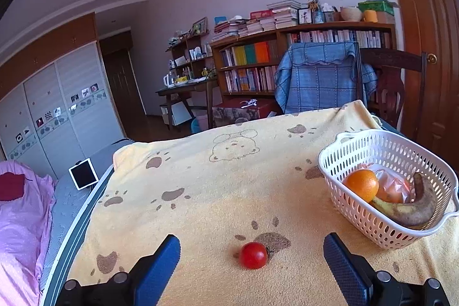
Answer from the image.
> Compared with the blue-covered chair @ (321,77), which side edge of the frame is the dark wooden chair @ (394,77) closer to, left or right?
Right.
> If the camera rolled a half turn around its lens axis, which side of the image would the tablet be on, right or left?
Right.
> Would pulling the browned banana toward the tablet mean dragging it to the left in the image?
Yes.
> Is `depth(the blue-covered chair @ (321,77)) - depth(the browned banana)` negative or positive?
Positive.
